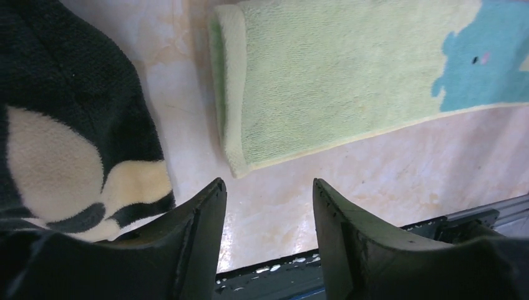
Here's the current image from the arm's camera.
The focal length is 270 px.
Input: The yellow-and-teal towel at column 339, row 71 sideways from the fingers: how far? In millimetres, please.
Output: right by 59
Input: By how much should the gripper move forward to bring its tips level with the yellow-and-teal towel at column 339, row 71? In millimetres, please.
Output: 115
